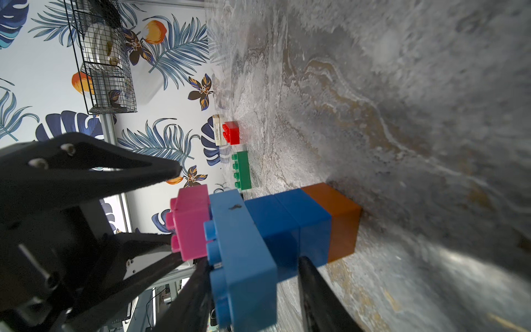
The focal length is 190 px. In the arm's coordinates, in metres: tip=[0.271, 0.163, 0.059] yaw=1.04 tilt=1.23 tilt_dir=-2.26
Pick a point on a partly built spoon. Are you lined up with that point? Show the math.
Partly built spoon: pixel (287, 224)
Going straight down, the gripper lands at: (349, 241)
Gap right in the image ≈ 0.002 m
Gap up in the image ≈ 0.023 m
Image right, in the arm's axes = (cos(yaw), sin(yaw)) = (cos(1.04), sin(1.04)) = (0.506, 0.862)
Image up, in the arm's axes = (-sin(yaw), cos(yaw)) = (-0.862, 0.506)
Move = gap right · image right + gap up · image up = 0.002 · (0.506, 0.862) + 0.023 · (-0.862, 0.506) = (-0.019, 0.013) m
New position = tip + move = (0.271, 0.163) + (-0.019, 0.013) = (0.252, 0.176) m
Length of the move = √((-0.019)² + 0.013²) = 0.023 m
Lined up (within 0.02 m)? 0.023 ≥ 0.02, so no
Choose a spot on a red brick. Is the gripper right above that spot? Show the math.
Red brick: pixel (231, 132)
Going straight down, the gripper lands at: (349, 241)
Gap right in the image ≈ -0.286 m
Gap up in the image ≈ 0.019 m
Image right, in the arm's axes = (cos(yaw), sin(yaw)) = (cos(1.04), sin(1.04)) = (0.506, 0.862)
Image up, in the arm's axes = (-sin(yaw), cos(yaw)) = (-0.862, 0.506)
Move = gap right · image right + gap up · image up = -0.286 · (0.506, 0.862) + 0.019 · (-0.862, 0.506) = (-0.161, -0.237) m
New position = tip + move = (0.271, 0.163) + (-0.161, -0.237) = (0.110, -0.074) m
Length of the move = √((-0.161)² + (-0.237)²) = 0.287 m
Lined up (within 0.02 m)? 0.287 ≥ 0.02, so no
